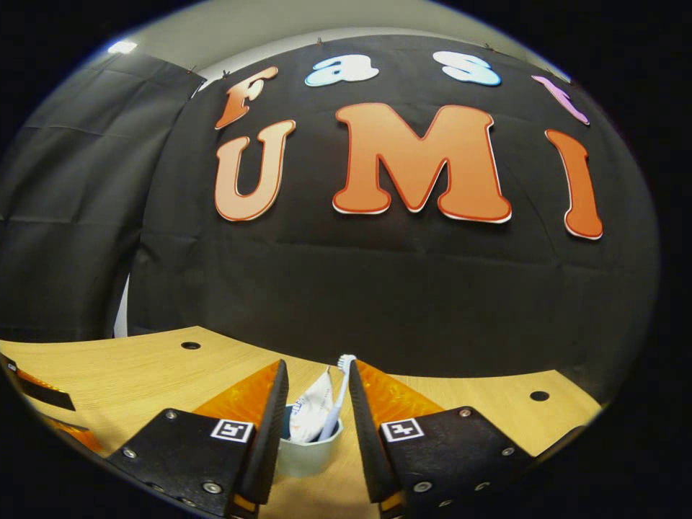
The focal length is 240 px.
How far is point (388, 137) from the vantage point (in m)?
0.44

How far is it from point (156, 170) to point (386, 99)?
2.737 ft

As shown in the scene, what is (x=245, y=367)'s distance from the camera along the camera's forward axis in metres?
0.47

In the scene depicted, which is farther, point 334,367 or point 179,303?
point 179,303

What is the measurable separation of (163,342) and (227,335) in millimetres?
222

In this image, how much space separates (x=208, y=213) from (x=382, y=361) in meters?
0.72

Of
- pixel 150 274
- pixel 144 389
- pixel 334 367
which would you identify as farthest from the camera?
pixel 150 274

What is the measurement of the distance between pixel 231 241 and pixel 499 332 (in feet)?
2.46

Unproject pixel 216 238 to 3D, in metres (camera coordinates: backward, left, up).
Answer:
(-0.649, 0.403, 0.077)

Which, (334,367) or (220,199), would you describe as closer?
(334,367)

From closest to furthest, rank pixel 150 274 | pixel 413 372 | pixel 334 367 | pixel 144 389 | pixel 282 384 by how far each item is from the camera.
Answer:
pixel 282 384
pixel 144 389
pixel 413 372
pixel 334 367
pixel 150 274

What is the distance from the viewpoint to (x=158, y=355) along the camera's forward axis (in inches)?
15.83

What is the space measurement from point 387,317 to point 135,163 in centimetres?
101.0

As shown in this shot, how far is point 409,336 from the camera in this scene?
1.565ft

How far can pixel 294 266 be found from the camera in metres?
0.56

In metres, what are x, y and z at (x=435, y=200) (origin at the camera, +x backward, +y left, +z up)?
(-0.432, -0.183, 0.134)

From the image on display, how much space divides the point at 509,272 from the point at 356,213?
361 mm

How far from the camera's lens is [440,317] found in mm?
452

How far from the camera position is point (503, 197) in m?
0.38

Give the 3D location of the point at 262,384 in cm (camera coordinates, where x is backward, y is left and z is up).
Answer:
(-9.8, 4.1, -7.3)

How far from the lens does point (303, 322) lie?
21.99 inches

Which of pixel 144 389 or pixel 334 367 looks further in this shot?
pixel 334 367

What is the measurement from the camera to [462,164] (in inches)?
15.71
